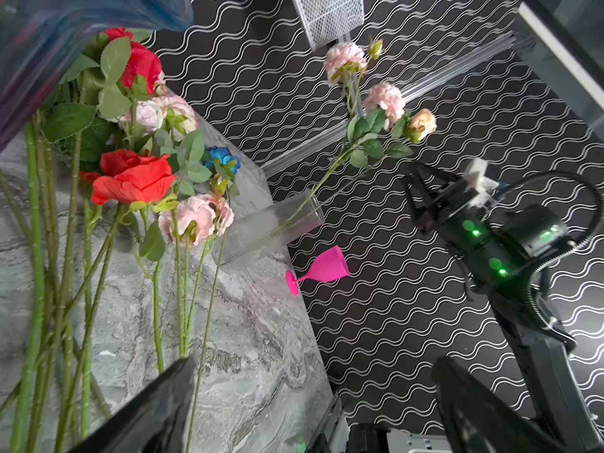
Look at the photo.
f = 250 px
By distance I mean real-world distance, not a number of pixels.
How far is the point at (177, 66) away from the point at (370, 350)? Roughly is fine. Close to 84 centimetres.
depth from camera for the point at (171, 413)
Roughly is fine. 8 centimetres, roughly.
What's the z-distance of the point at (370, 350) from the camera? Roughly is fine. Estimated at 75 centimetres.
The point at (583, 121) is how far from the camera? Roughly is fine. It's about 63 centimetres away.
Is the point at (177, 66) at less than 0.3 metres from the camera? no
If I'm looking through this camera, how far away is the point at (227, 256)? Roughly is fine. About 48 centimetres from the camera.
